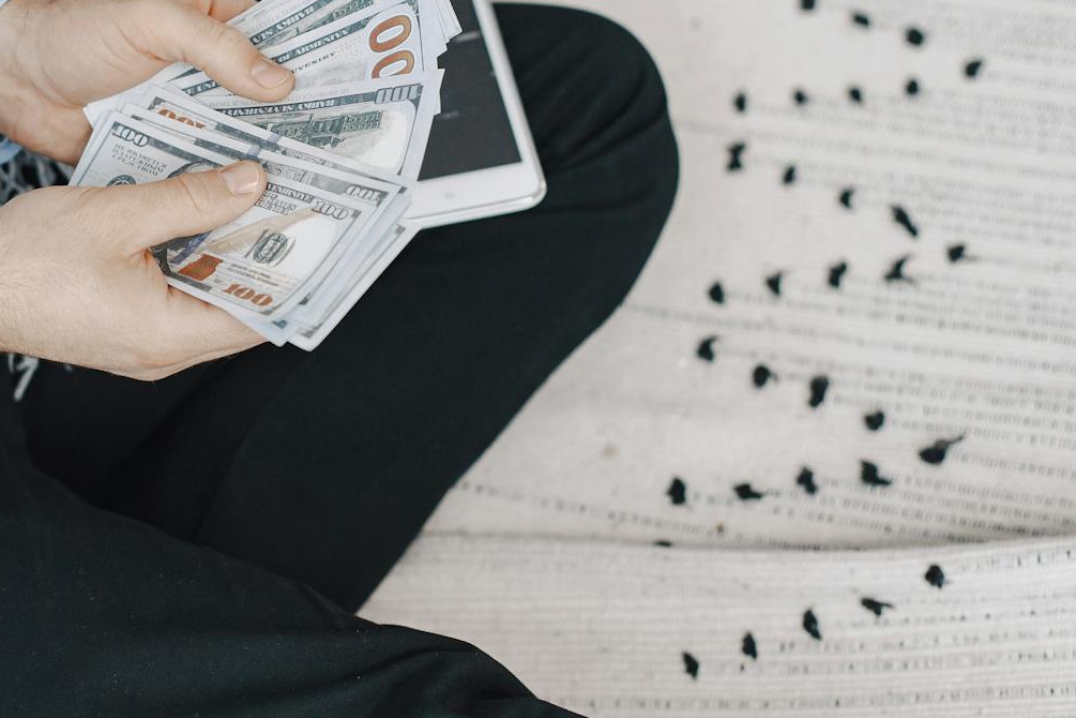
Measured from the camera, the hundred dollar bill at x=240, y=245 is 97 centimetres away.
In this photo, of the spot at x=150, y=323 and the spot at x=740, y=565, the more distant one is the spot at x=740, y=565.
The white tablet at x=472, y=62 sits 109 centimetres from the camera.
The distance separating the hundred dollar bill at x=240, y=245 and the white tablet at x=472, y=62 is roughly 20 centimetres.
The estimated depth of the spot at x=102, y=470 from the camera is 109 centimetres.
From where the picture was taken, the spot at x=288, y=286 is about 95 centimetres away.
The 3D distance between the spot at x=740, y=565 and the spot at x=102, y=470 comes to 38 centimetres.
